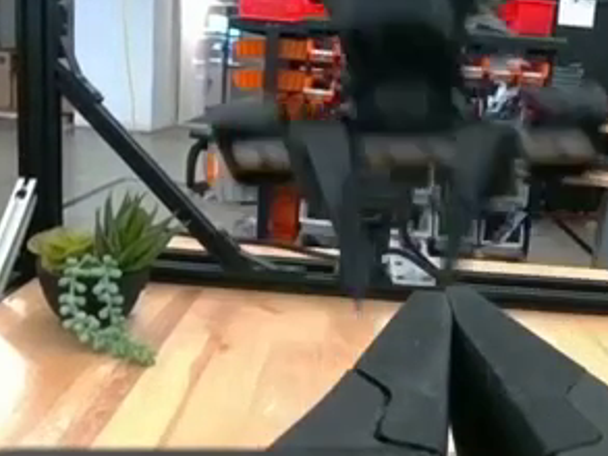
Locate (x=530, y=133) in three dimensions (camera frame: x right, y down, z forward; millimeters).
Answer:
(104, -43, 296)

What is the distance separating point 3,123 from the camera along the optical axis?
539.1 cm

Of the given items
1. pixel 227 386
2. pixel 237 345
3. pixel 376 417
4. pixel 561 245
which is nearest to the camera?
pixel 376 417

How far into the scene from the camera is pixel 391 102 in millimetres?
308

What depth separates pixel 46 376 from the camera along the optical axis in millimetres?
556

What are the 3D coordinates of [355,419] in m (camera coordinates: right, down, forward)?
(0.005, 0.018, 0.065)

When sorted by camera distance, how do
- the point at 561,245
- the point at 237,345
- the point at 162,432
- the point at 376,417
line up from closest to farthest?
1. the point at 376,417
2. the point at 162,432
3. the point at 237,345
4. the point at 561,245

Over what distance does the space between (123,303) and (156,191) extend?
6.48 inches

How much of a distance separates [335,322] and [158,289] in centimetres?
20.4

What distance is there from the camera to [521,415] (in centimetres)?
6.3

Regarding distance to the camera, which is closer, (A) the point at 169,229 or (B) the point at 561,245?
(A) the point at 169,229

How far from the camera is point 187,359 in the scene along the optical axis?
0.59 metres

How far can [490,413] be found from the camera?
74mm

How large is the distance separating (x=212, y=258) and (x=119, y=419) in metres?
0.31

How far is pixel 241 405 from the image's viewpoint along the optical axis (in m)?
0.52

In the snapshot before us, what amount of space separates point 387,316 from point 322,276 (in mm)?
99

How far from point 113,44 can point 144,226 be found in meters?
4.84

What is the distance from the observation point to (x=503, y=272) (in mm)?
826

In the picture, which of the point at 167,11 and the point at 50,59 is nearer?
the point at 50,59

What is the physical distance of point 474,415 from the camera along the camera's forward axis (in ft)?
0.27

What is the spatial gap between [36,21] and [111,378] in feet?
1.26

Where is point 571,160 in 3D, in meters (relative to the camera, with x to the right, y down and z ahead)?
(0.123, -0.031, 0.296)

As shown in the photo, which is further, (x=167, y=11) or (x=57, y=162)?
(x=167, y=11)
